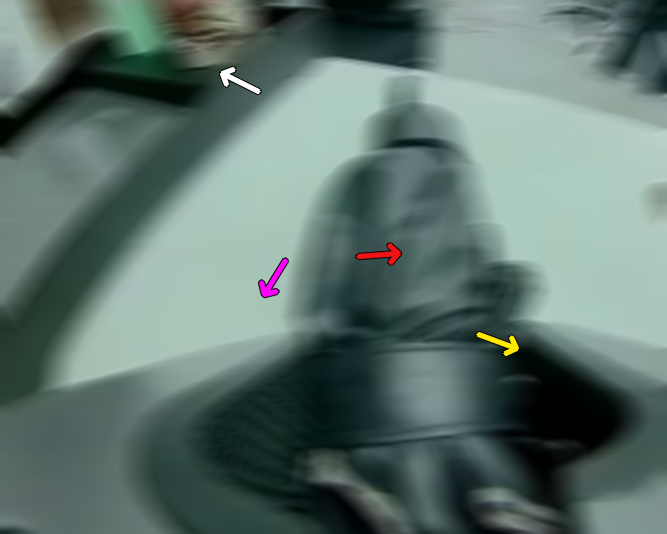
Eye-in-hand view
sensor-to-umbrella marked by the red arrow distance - 0.07 m
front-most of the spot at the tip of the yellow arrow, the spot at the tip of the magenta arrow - the spot at the tip of the yellow arrow
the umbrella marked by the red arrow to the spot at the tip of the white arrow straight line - 0.15 m
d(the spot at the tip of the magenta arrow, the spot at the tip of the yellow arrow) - 0.10 m
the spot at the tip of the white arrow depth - 0.15 m
